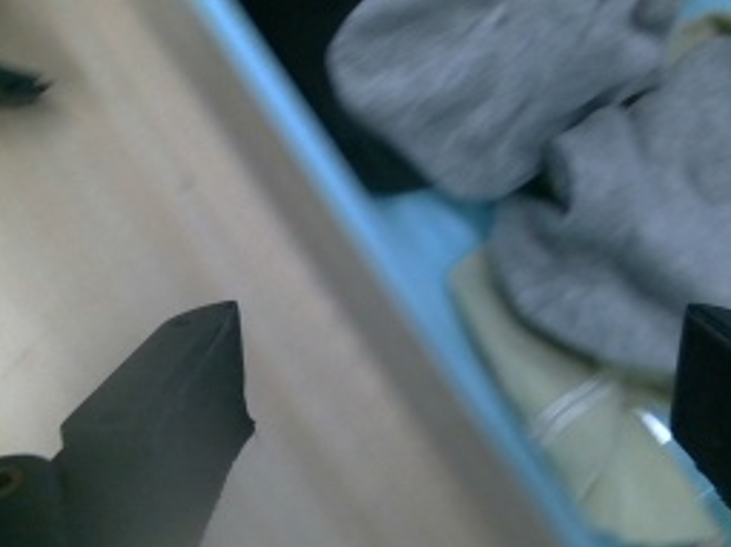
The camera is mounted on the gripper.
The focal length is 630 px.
| front-most of the surface at (110,482), the grey cloths at (657,201) | The surface at (110,482). |
| the beige cloth at (571,422) depth value | 16.9 centimeters. |
| depth order the surface at (451,350) vs the surface at (454,482) - farther | The surface at (454,482). |
